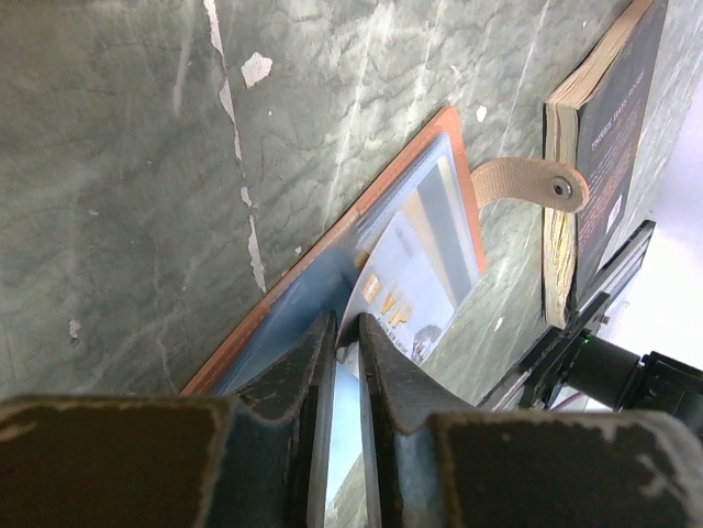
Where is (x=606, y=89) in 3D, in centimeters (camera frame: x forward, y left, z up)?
(23.3, -14.1, 9.7)

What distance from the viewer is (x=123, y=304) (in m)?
0.101

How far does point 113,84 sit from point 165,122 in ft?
0.040

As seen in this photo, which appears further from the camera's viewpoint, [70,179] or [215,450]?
[70,179]

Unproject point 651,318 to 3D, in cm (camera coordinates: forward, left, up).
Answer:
(68.8, -48.7, -8.3)

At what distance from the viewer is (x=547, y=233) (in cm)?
28.8

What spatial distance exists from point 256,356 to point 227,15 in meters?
0.092

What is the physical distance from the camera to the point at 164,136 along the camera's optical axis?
0.094 m

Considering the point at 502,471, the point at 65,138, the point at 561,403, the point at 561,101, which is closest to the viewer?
the point at 502,471

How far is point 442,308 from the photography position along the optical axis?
207 mm

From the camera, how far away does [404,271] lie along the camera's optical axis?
0.173 meters

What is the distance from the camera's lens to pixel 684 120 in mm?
511

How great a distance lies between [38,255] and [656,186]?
64.8 centimetres

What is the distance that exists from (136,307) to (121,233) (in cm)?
1.9

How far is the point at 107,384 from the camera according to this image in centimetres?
10.6

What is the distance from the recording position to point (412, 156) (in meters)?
0.155

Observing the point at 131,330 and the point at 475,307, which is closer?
the point at 131,330

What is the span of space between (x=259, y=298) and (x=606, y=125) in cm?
24.3

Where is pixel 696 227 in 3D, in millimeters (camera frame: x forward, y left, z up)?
(588, -480, 55)

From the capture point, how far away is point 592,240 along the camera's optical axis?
335 millimetres

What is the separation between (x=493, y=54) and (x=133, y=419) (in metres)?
0.186

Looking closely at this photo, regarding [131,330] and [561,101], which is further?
[561,101]

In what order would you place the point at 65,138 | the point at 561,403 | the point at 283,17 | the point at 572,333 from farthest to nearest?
the point at 561,403, the point at 572,333, the point at 283,17, the point at 65,138
